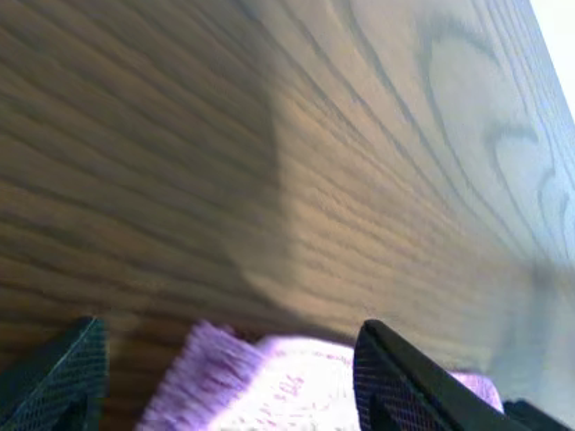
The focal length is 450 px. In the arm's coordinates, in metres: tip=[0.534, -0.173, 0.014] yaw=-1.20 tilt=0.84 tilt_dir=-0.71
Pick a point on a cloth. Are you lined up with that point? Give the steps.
Cloth: at (297, 383)
Going straight down, the gripper lands at: (160, 313)
Gap right in the picture ≈ 0.051 m
Gap up in the picture ≈ -0.036 m
Picture right, in the arm's axes = (cos(yaw), sin(yaw)) = (cos(-1.20), sin(-1.20)) = (0.362, -0.932)
Picture up, in the arm's axes = (-sin(yaw), cos(yaw)) = (0.932, 0.362)
Move = gap right × picture right + gap up × picture up = 0.051 × (0.362, -0.932) + (-0.036) × (0.932, 0.362) = (-0.015, -0.061) m
Goal = tip + move = (0.534, -0.173) + (-0.015, -0.061) = (0.519, -0.234) m
Length of the move = √((-0.015)² + (-0.061)²) = 0.063 m
Lined up (within 0.02 m)? 0.063 ≥ 0.02, so no
